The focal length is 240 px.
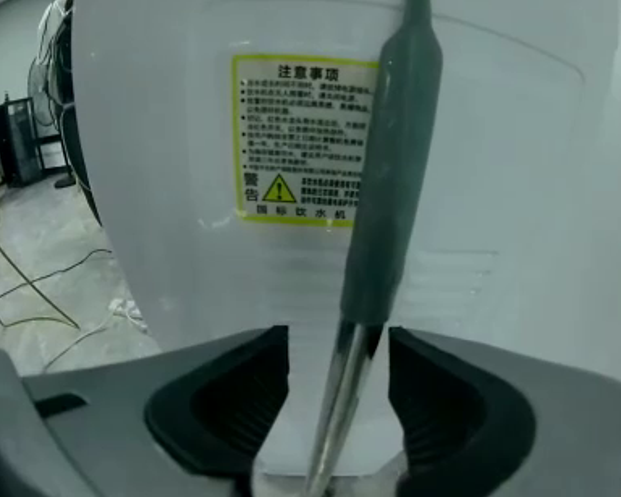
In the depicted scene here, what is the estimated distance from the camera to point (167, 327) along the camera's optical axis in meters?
0.18

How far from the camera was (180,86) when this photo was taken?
0.08 meters

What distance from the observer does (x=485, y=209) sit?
109mm

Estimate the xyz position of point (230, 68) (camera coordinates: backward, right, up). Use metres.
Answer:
(-0.073, -0.031, 0.064)

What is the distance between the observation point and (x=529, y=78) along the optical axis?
6.6 centimetres

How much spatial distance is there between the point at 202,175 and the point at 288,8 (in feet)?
0.25

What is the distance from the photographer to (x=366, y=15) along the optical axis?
0.06 meters

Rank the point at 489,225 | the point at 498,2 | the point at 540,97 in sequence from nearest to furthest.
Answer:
the point at 498,2 < the point at 540,97 < the point at 489,225

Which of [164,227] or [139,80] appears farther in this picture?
[164,227]

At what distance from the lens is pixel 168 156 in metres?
0.10

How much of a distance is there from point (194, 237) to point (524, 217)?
7.27 inches

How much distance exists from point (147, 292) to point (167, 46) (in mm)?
152

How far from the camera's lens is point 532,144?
0.09 meters

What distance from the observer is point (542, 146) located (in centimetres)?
8.5

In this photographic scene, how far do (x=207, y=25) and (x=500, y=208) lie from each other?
0.16 metres

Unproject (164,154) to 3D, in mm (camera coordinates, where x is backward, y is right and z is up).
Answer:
(-96, -66, 39)

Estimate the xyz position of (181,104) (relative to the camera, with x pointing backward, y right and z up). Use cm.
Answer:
(-8.0, -5.1, 5.4)

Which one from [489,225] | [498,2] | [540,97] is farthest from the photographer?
[489,225]

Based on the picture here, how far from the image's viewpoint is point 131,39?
6.4 cm

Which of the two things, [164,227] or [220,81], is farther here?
[164,227]

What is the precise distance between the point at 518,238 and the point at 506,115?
0.08 m

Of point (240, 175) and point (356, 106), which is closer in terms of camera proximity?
point (356, 106)

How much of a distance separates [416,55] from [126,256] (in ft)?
0.60
